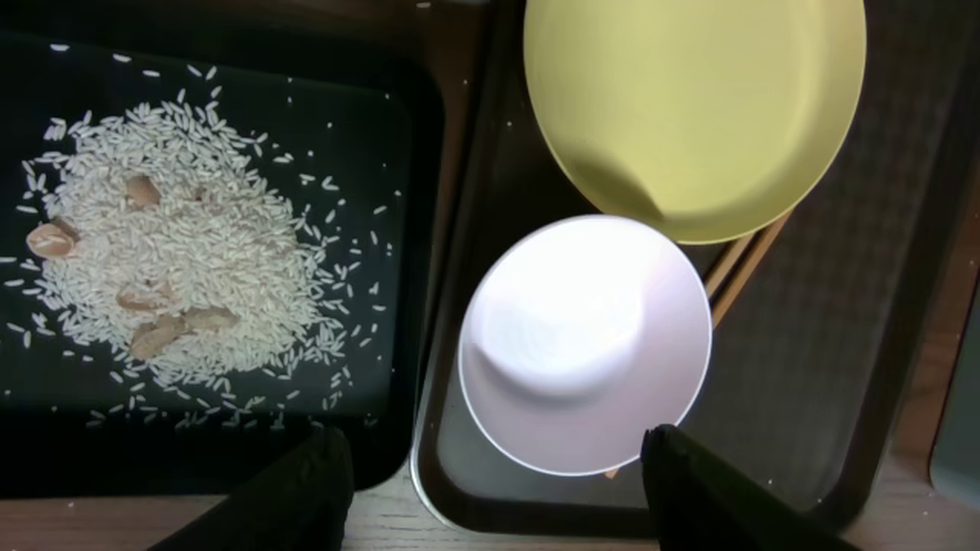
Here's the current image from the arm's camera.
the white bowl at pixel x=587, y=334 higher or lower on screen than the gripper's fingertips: Higher.
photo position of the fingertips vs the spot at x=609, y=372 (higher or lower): Lower.
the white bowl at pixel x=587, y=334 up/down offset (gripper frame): 73 millimeters down.
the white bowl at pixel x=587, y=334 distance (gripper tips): 178 millimeters.
